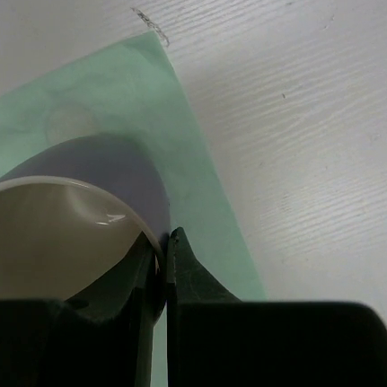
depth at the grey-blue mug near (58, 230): 185 mm
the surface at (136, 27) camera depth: 197 mm
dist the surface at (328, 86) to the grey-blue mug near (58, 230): 173 mm
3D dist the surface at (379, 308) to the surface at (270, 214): 113 mm
